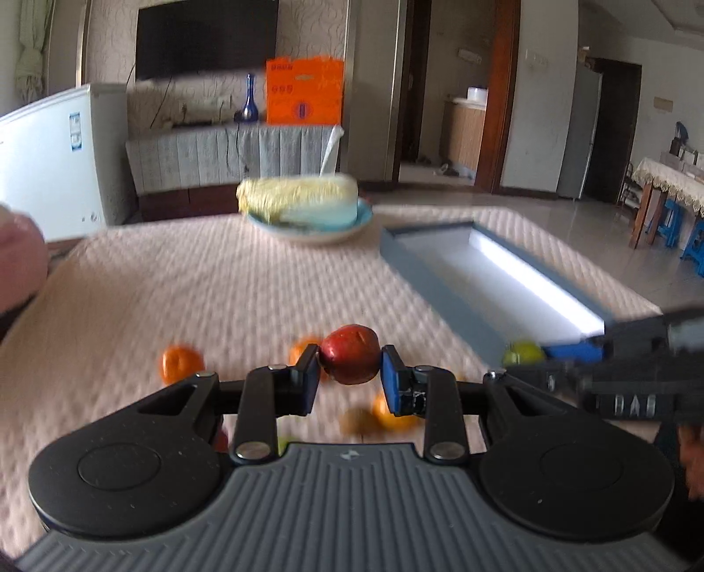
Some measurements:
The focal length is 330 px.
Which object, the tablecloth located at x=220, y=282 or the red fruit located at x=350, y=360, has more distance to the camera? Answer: The tablecloth.
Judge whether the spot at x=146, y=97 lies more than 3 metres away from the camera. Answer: No.
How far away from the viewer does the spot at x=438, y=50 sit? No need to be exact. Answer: 2.9 metres.
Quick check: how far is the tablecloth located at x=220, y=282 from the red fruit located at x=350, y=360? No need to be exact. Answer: 0.3 metres.
